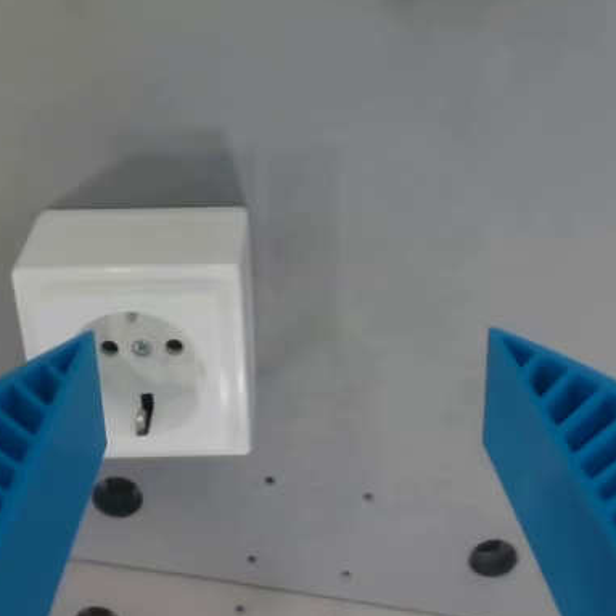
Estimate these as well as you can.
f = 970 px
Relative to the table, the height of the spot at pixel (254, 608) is 0.0 cm.
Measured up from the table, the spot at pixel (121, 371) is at 3.2 cm.
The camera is 28.8 cm above the table.
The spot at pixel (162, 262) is 4.2 cm above the table.
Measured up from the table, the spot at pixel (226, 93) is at 0.0 cm.
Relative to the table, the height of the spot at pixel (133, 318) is 4.1 cm.
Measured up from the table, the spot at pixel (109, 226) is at 1.6 cm.
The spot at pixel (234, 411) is 4.6 cm above the table.
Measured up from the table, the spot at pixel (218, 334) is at 4.7 cm.
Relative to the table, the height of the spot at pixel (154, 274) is 4.7 cm.
